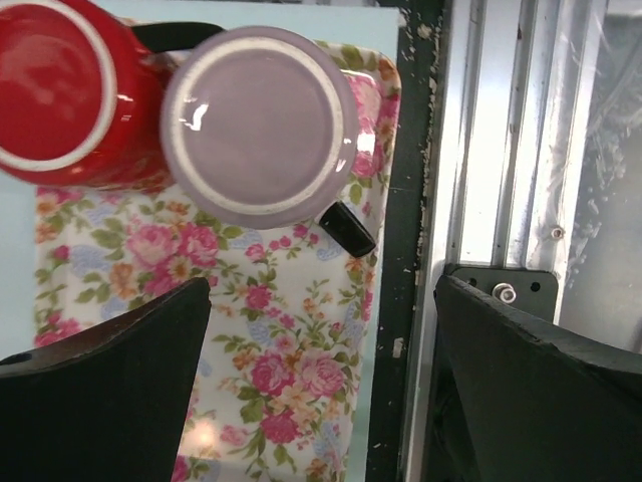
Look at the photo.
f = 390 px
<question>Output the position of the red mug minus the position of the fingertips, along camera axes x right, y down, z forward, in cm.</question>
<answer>(-9.6, -8.4, 0.7)</answer>
